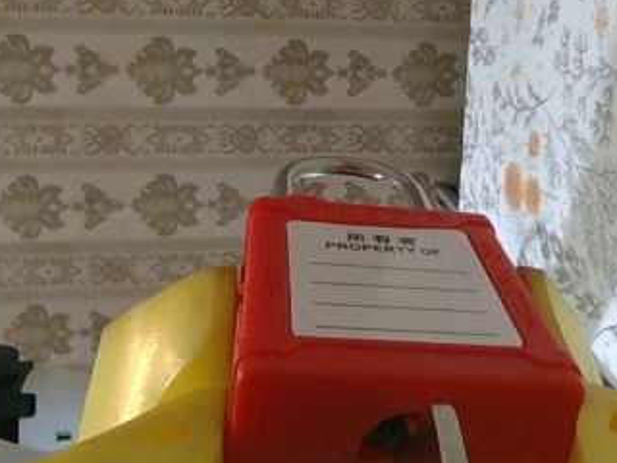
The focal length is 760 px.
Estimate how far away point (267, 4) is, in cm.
75.9
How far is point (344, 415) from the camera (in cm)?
7.9
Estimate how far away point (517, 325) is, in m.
0.089
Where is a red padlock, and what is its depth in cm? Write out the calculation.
Position in the image: (398, 396)
Endpoints: (234, 352), (583, 388)
Size in the image = sqrt((583 - 234)**2 + (388 - 352)**2) = 351 px
Actual size ~ 3.7 cm
Distance = focal length * actual size / size in the image = 760 * 3.7 / 351 = 8.0 cm
